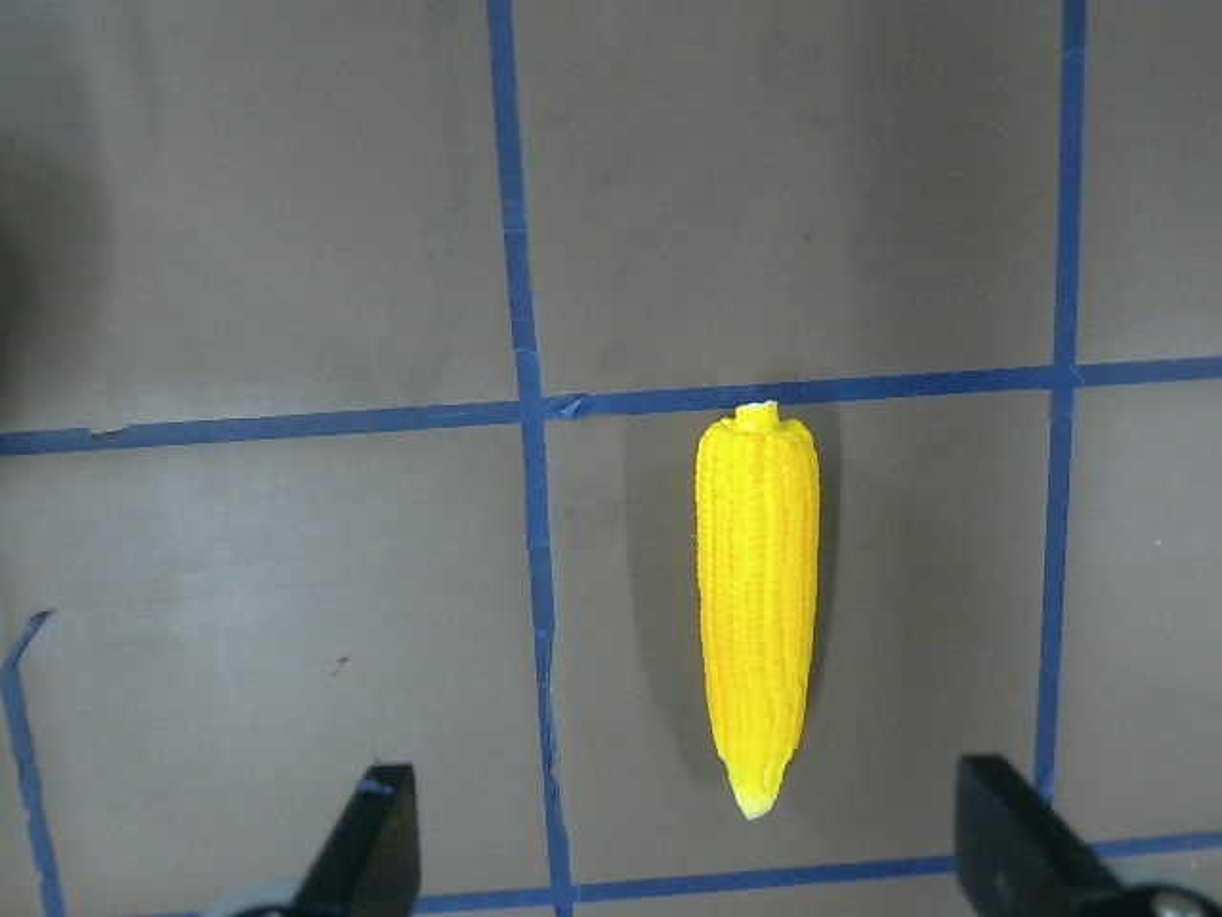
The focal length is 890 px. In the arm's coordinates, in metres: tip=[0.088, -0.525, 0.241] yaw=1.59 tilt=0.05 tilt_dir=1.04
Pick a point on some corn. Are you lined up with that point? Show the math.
Corn: pixel (757, 463)
Where the gripper would land: (622, 521)
Error right in the picture ≈ 0.052 m
Error up in the picture ≈ 0.031 m
Picture right, in the arm's axes = (cos(yaw), sin(yaw)) = (cos(1.59), sin(1.59)) = (-0.019, 1.000)
Picture up, in the arm's axes = (-sin(yaw), cos(yaw)) = (-1.000, -0.019)
Move = error right × picture right + error up × picture up = 0.052 × (-0.019, 1.000) + 0.031 × (-1.000, -0.019) = (-0.032, 0.051) m
Target = tip + move = (0.088, -0.525) + (-0.032, 0.051) = (0.056, -0.474) m
Distance to move = √((-0.032)² + 0.051²) = 0.060 m
Lined up (within 0.02 m)? 0.060 ≥ 0.02, so no
